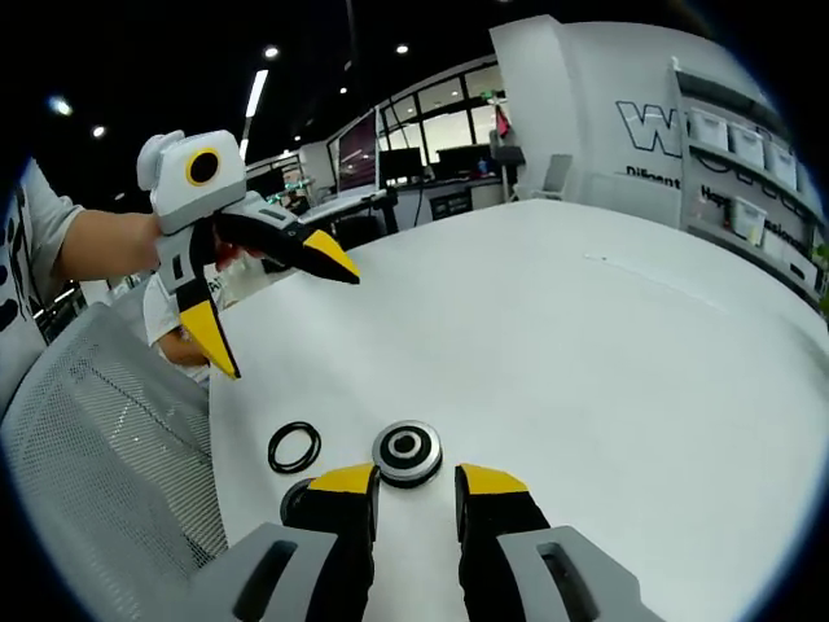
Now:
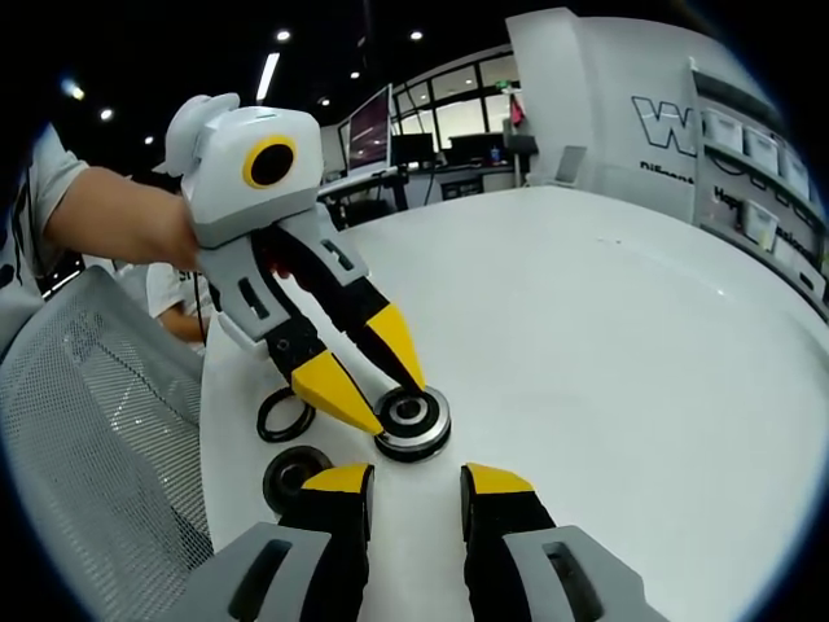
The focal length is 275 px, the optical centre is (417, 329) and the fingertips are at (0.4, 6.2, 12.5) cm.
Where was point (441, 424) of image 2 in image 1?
[433, 454]
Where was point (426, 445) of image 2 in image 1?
[420, 474]
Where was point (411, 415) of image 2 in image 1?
[407, 449]
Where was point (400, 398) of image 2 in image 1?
[397, 433]
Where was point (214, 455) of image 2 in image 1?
[229, 486]
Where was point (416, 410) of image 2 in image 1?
[411, 444]
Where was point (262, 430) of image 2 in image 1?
[273, 462]
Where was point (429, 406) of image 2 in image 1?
[422, 440]
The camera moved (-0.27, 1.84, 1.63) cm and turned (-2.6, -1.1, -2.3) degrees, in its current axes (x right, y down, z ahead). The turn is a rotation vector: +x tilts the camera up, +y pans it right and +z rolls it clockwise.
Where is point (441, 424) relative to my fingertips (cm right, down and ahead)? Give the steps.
Match in image 1: (433, 454)
Lens distortion: too large to triangulate
Estimated depth ~ 13.1 cm
Right of the camera ~ 1.2 cm
Down from the camera ~ 4.8 cm
From the fingertips = (right, down, depth) - fingertips = (1.2, 4.8, 13.1) - (0.4, 6.2, 12.5) = (0.8, -1.4, 0.6) cm
If I closed now, would that point be between the fingertips? maybe
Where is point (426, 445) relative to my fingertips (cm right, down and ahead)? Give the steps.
Match in image 1: (420, 474)
Lens distortion: too large to triangulate
Estimated depth ~ 12.5 cm
Right of the camera ~ 0.4 cm
Down from the camera ~ 5.6 cm
From the fingertips = (right, down, depth) - fingertips = (0.4, 5.6, 12.5) - (0.4, 6.2, 12.5) = (0.0, -0.6, 0.0) cm
If I closed now, would that point be between the fingertips? yes
